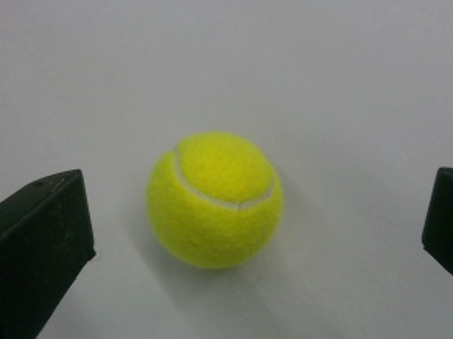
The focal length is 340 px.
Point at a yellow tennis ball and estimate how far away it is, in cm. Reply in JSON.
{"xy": [214, 188], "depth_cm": 14.0}
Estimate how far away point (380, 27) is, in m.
0.305
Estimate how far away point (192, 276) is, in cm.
18.3
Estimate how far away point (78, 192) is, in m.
0.084
